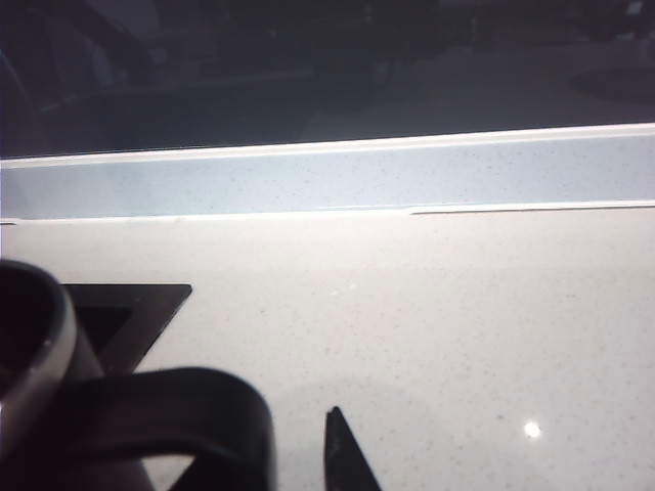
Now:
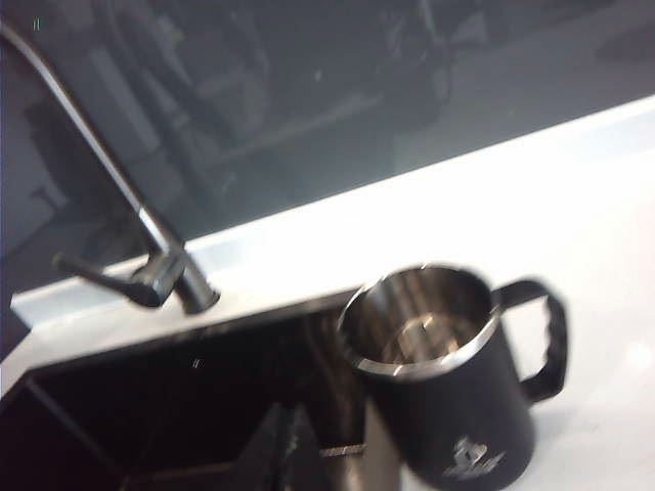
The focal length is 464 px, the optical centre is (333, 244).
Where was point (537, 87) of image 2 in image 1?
[469, 73]
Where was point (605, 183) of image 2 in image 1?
[522, 229]
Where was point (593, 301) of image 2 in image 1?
[436, 407]
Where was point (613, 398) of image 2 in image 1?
out of view
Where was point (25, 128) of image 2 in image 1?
out of view
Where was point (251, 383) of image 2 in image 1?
out of view
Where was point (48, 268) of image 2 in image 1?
out of view
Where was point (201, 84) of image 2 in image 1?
out of view
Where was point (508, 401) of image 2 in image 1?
out of view
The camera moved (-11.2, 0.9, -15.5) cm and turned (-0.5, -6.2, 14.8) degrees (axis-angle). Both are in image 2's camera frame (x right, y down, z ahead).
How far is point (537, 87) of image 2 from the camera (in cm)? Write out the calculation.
Same point in image 1: (469, 73)
Lens distortion: small
Corrected for the turn = (469, 73) rotated by (0.5, 6.2, -14.8) degrees = (474, 26)
Shift in x = 474 - 537 = -63 px
Pixels from centre = 474 - 333 = 141 px
Depth = (focal length * move right - pixels from centre * move ahead) / shift = (464 * (-11.2) - 141 * (-15.5)) / (-63) = (-5196.8 - (-2185.5)) / (-63) = -3011.3 / (-63) = 47.8 cm
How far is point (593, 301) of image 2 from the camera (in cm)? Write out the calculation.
Same point in image 1: (436, 407)
Lens distortion: small
Corrected for the turn = (436, 407) rotated by (0.5, 6.2, -14.8) degrees = (529, 369)
Shift in y = 369 - 301 = 68 px
Pixels from centre = 369 - 244 = 125 px
Depth = (focal length * move down - pixels from centre * move ahead) / shift = (464 * 0.9 - 125 * (-15.5)) / 68 = (417.6 - (-1937.5)) / 68 = 2355.1 / 68 = 34.6 cm
